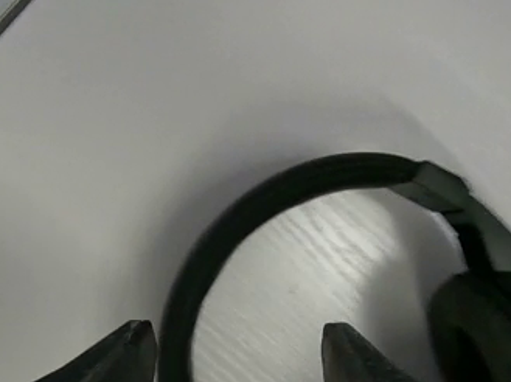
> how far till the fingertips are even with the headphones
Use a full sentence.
The approach-axis offset between the TCP and the headphones is 4.1 cm.
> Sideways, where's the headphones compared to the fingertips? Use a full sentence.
Centering the tool tip on the headphones calls for a sideways translation of 10.3 cm to the right.
